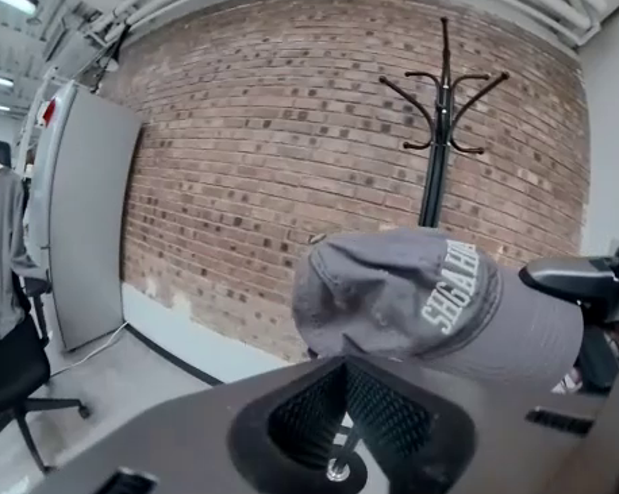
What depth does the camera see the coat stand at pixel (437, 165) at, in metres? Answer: The depth is 0.472 metres.
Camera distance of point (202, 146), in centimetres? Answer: Somewhere near 101.1 centimetres.
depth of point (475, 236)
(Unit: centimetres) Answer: I'd estimate 69.4 centimetres.
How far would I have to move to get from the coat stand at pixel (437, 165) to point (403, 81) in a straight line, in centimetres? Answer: Just about 58.9 centimetres.
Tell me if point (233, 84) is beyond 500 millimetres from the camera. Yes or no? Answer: Yes
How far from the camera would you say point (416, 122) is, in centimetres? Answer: Point (416, 122) sits about 72.3 centimetres away.
